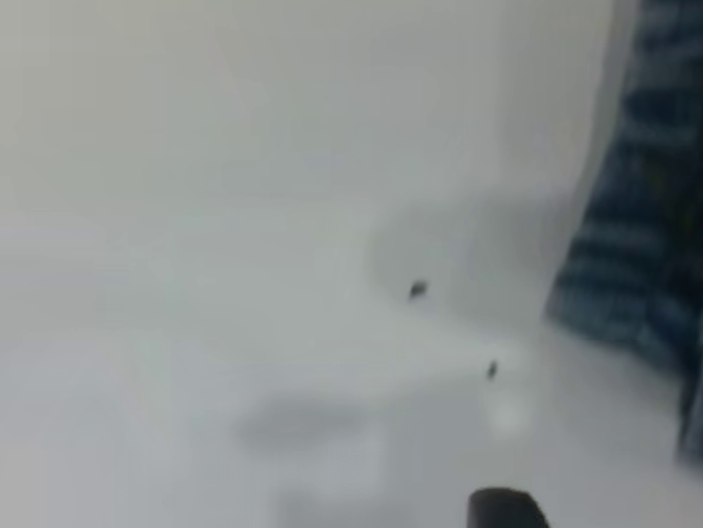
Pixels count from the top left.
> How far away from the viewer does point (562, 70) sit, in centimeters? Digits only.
24.3
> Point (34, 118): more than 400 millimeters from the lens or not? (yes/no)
no
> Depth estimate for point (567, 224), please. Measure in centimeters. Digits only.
23.4
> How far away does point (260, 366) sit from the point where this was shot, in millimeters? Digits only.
231
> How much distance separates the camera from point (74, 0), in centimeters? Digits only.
26.1
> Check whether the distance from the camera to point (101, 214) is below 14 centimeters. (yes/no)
no
